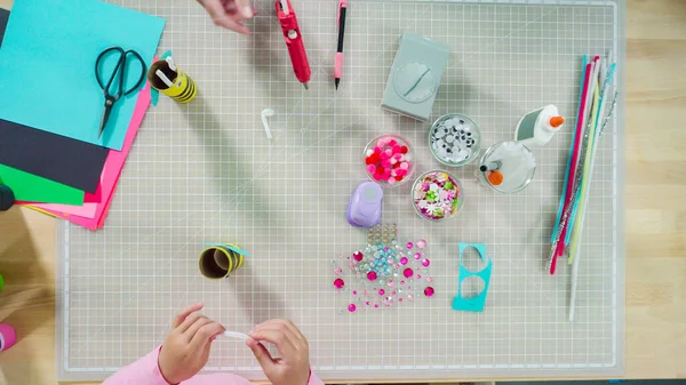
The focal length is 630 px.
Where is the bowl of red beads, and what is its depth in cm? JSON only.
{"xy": [389, 160], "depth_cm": 97.3}
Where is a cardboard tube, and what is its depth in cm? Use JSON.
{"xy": [220, 262], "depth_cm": 94.0}
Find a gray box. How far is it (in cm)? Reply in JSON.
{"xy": [415, 77], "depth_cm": 96.6}
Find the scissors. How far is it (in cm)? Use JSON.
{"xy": [121, 79], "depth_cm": 97.9}
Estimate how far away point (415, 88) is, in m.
0.97
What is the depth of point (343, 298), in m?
1.00
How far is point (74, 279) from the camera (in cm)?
99.2
